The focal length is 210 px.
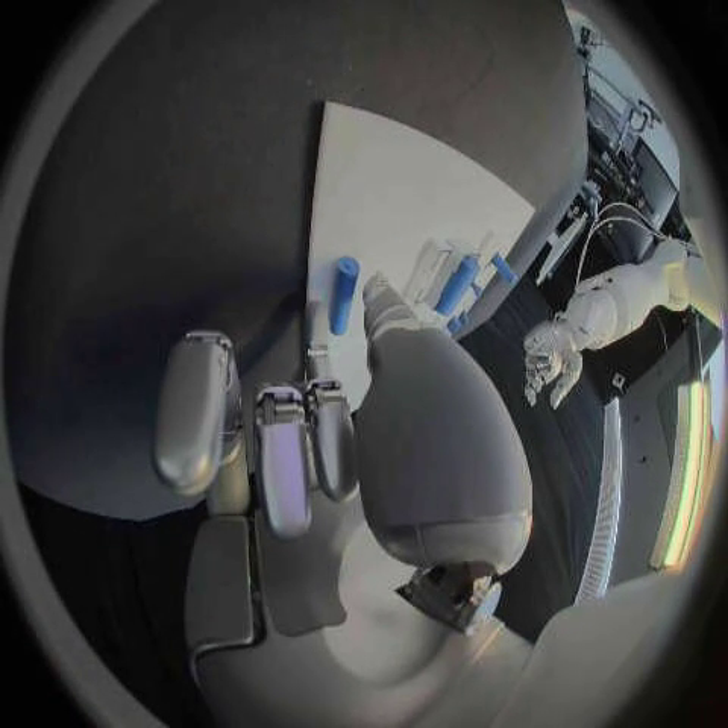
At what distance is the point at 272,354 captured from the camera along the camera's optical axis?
150 mm

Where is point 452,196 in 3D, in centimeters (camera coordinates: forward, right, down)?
(13.6, 7.7, -11.0)

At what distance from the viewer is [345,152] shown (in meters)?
0.08

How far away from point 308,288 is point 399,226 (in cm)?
7.4

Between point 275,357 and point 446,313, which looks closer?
point 275,357

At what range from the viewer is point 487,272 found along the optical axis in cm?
29.5

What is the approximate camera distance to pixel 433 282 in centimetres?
19.5

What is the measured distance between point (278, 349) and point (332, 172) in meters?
0.11

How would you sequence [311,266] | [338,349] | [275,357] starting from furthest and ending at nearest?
[338,349] → [275,357] → [311,266]

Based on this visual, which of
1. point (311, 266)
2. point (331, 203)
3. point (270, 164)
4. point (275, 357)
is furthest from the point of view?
point (275, 357)

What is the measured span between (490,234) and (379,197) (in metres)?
0.19

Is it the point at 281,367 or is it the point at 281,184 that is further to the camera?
the point at 281,367

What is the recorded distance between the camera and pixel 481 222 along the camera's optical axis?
0.18 meters

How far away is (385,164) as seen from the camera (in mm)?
92

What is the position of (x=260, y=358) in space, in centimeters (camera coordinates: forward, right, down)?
(14.4, -7.5, -0.3)

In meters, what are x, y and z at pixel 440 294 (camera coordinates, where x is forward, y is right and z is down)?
(0.211, 0.091, -0.061)

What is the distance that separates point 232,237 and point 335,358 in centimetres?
14.9

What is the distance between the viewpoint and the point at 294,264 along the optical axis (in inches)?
4.40

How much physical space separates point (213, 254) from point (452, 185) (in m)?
0.17

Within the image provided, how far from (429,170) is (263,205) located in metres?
0.11

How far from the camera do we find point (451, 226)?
164 millimetres

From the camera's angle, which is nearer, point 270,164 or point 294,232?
point 270,164

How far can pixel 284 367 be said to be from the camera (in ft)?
0.56
